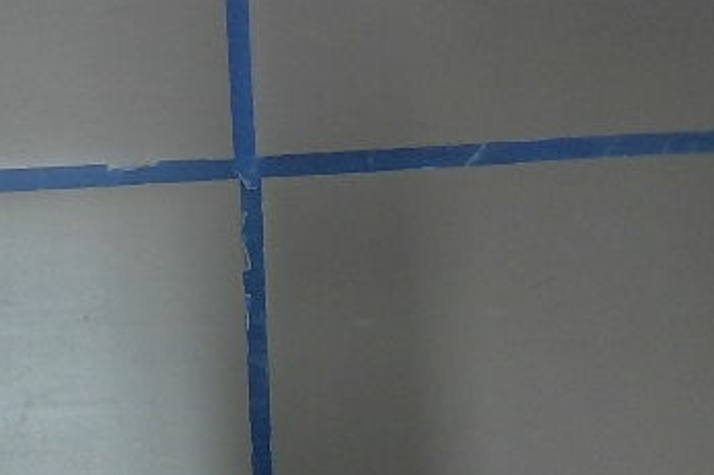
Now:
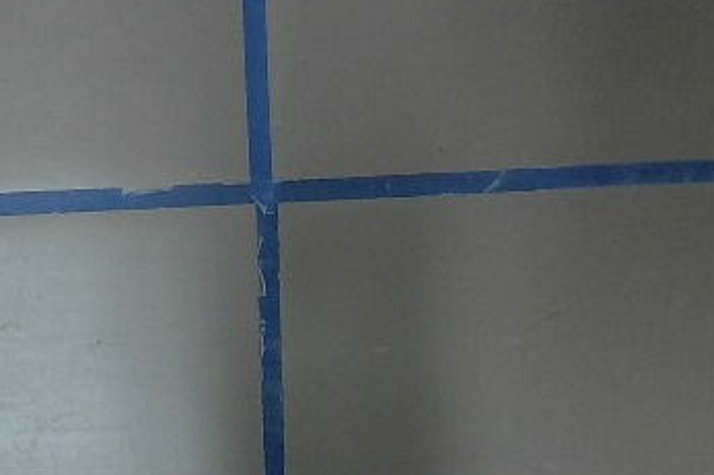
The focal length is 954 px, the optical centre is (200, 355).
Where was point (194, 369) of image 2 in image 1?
[180, 343]
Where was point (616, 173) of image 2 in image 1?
[594, 146]
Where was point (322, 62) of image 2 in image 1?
[303, 38]
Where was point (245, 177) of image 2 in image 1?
[229, 153]
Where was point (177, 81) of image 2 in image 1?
[161, 58]
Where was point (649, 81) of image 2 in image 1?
[626, 54]
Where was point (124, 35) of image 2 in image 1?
[108, 13]
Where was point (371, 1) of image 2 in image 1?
out of view
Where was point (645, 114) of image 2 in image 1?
[622, 86]
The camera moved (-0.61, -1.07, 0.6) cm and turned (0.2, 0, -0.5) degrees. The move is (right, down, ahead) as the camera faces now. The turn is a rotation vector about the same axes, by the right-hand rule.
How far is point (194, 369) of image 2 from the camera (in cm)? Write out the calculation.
Match in image 1: (180, 343)
Lens distortion: small
Corrected for the turn = (180, 343) rotated by (-0.2, 0, 0.5) degrees = (180, 346)
Shift in y = 346 - 369 = -23 px
Pixels from centre = 346 - 355 = -9 px
Depth = (focal length × move down - pixels from centre × move ahead) / shift = (954 × (-1.07) - (-9) × 0.6) / (-23) = (-1020.78 - (-5.4)) / (-23) = -1015.38 / (-23) = 44.1 cm
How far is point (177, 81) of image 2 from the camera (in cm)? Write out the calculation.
Match in image 1: (161, 58)
Lens distortion: small
Corrected for the turn = (161, 58) rotated by (-0.2, 0, 0.5) degrees = (164, 61)
Shift in y = 61 - 81 = -20 px
Pixels from centre = 61 - 355 = -294 px
Depth = (focal length × move down - pixels from centre × move ahead) / shift = (954 × (-1.07) - (-294) × 0.6) / (-20) = (-1020.78 - (-176.4)) / (-20) = -844.38 / (-20) = 42.2 cm
